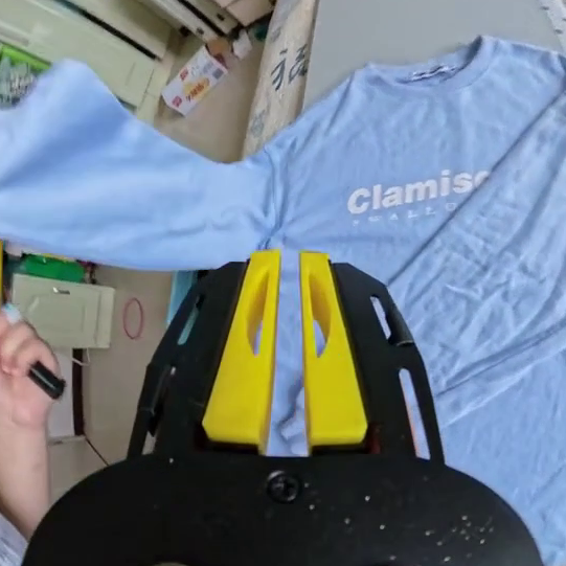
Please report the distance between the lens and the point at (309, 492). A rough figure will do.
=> ~5 centimeters
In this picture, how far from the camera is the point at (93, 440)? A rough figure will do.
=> ~218 centimeters
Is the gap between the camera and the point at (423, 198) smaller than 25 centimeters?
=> no
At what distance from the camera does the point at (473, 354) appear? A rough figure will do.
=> ~31 centimeters
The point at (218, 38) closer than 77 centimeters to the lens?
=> no
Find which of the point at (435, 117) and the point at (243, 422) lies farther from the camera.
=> the point at (435, 117)
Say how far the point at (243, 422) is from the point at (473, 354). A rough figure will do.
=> ~35 centimeters
